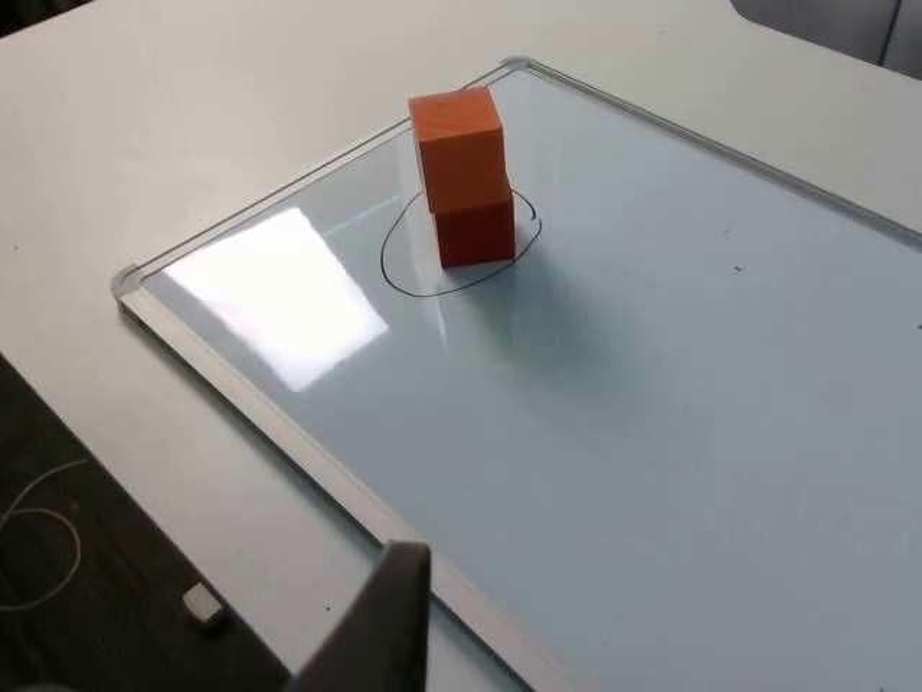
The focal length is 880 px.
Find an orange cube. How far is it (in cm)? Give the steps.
Location: (458, 144)
Opposite edges: (450, 92), (472, 206)
Apparent size = √((472 - 450)² + (206 - 92)²) = 116 px
True size ≈ 6.8 cm
Depth = focal length · true size / apparent size = 880 · 6.8 / 116 = 51.6 cm
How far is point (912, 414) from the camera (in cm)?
47.6
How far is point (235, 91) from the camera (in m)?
0.757
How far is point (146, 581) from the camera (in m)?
1.275
